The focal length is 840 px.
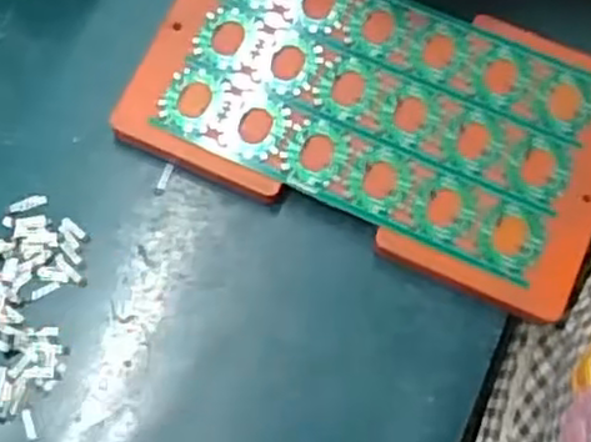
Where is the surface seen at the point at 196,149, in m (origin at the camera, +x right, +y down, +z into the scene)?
(-0.049, -0.036, 0.420)

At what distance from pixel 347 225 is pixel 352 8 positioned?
11.5 cm

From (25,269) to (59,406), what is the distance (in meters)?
0.071

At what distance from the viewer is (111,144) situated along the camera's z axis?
0.435 metres

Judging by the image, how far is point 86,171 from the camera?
0.431 m

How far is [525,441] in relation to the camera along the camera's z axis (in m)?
0.410

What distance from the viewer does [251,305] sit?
410 millimetres

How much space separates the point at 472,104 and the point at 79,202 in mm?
205

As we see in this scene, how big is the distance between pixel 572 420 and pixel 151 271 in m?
0.204

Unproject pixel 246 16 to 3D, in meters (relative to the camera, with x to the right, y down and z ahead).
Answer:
(-0.026, -0.106, 0.443)

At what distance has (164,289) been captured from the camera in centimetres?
41.2

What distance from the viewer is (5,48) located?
1.491 ft

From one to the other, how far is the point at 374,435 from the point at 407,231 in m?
0.098

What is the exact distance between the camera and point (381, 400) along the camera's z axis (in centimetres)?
39.9

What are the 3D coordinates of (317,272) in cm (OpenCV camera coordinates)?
(1.1, 2.6, 42.0)

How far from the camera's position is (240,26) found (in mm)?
441

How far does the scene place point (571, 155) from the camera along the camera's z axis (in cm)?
42.5

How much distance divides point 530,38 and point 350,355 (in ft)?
0.622

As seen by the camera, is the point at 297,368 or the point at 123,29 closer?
the point at 297,368

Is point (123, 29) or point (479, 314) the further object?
point (123, 29)
